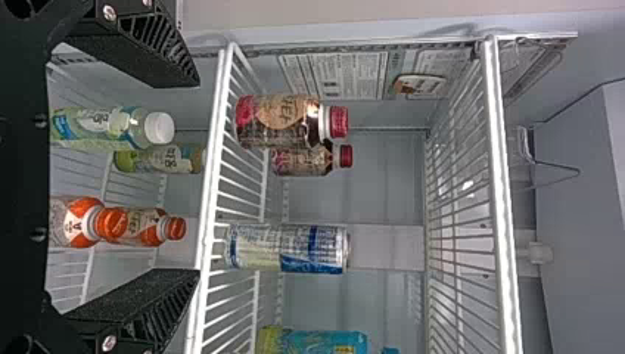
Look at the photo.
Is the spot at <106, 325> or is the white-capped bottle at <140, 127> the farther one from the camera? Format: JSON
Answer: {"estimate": "white-capped bottle at <140, 127>"}
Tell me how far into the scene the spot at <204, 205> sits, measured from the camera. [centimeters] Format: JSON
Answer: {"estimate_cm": 31.9}
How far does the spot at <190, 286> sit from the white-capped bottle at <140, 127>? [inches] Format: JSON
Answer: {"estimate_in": 11.7}
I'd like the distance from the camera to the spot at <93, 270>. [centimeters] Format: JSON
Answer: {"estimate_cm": 51.3}
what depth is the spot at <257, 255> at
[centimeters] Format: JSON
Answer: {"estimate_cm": 34.5}
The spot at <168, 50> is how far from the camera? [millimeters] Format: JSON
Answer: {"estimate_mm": 150}
